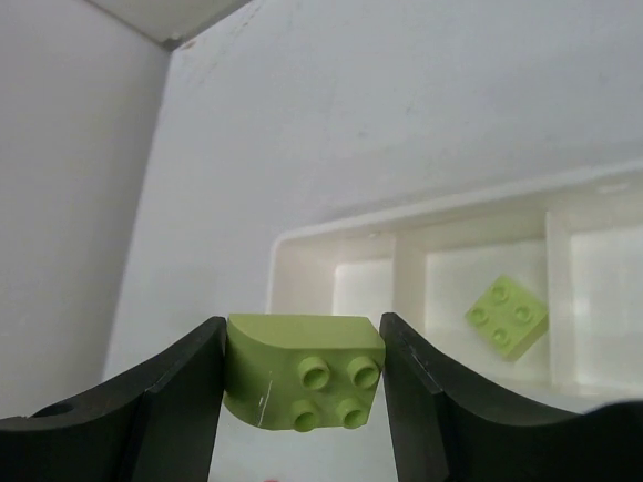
**Grasp planning: width of the yellow-green lego at (302, 372)?**
4.8 centimeters

**I need to know which is nearer the camera, the smooth white plastic tray or the yellow-green lego at (302, 372).**
the yellow-green lego

